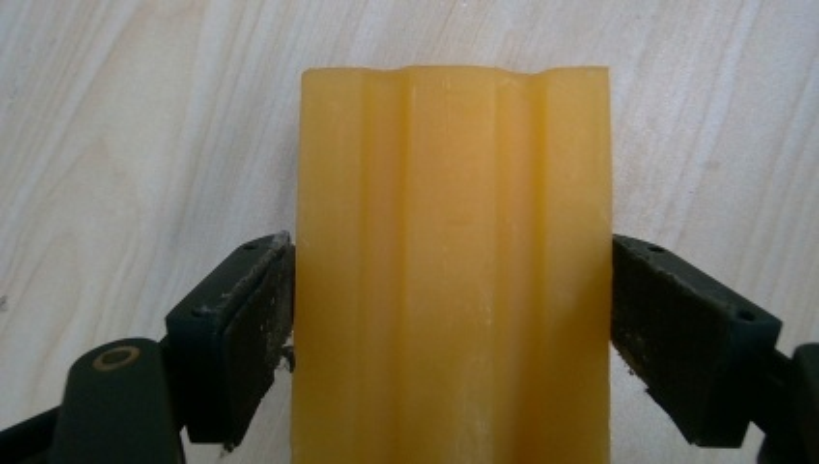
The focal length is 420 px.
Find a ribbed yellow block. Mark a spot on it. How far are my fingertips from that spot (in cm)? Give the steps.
Where the fingertips would meet: at (445, 260), depth: about 11.4 cm
Ribbed yellow block: at (452, 227), depth: about 7.8 cm
Ahead = object depth - fingertip depth = 7.8 - 11.4 = -3.6 cm
Right of the fingertips: about -0.2 cm
Down from the fingertips: about -0.8 cm
Straight-line distance = sqrt(ahead^2 + right^2 + down^2) = sqrt((-3.6)^2 + (-0.2)^2 + (-0.8)^2) = 3.7 cm
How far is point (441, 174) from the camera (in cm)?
7.9
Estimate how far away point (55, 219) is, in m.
0.131
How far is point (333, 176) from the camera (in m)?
0.081
